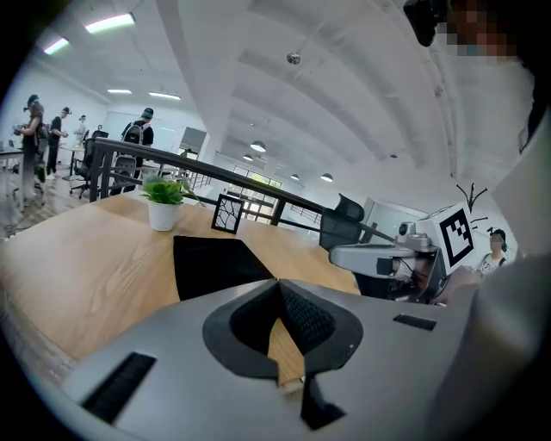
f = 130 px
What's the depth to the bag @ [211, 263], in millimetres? 304 millimetres.
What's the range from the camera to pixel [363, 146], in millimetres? 3488 millimetres.
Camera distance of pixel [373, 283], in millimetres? 140 millimetres.
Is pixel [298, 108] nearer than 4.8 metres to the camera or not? Yes.
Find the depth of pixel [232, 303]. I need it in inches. 2.5 inches.
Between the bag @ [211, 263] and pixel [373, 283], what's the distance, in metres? 0.340 metres.
